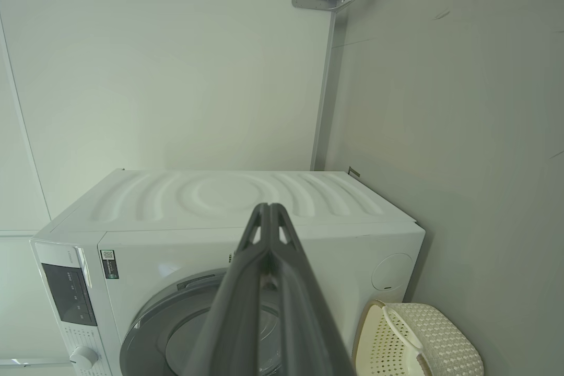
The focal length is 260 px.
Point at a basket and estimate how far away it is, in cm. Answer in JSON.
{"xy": [400, 356], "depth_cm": 57.9}
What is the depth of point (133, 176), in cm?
77.2
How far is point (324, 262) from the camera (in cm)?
50.8
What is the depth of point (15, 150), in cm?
88.9
